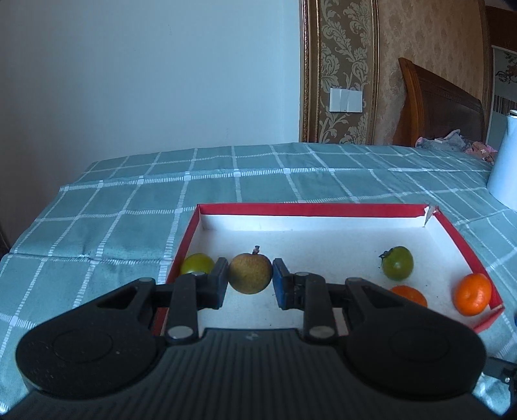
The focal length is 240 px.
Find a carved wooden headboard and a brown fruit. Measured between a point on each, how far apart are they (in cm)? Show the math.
Carved wooden headboard: at (437, 108), depth ≈ 99.4 cm
Brown fruit: at (250, 271), depth ≈ 13.7 cm
Difference in the image plane ≈ 121.8 cm
Depth difference = 99.4 − 13.7 = 85.7 cm
Distance = √(difference in the image plane² + depth difference²) = √(121.8² + 85.7²) = 148.9 cm
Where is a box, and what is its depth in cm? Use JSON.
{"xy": [336, 242], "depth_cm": 26.2}
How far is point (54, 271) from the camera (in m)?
0.212
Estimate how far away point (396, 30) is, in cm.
79.2
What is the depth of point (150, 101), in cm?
64.7
